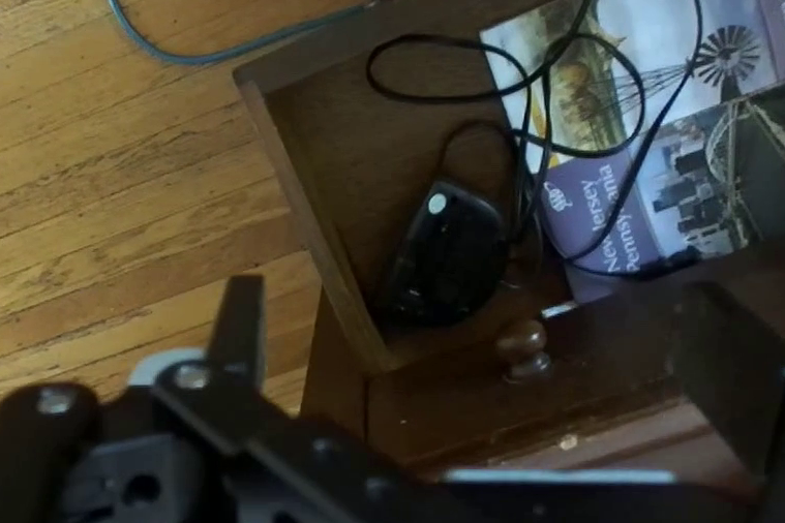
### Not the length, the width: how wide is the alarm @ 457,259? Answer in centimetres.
It's about 6.7 cm across.

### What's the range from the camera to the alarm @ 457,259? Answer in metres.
Depth: 0.476 m.

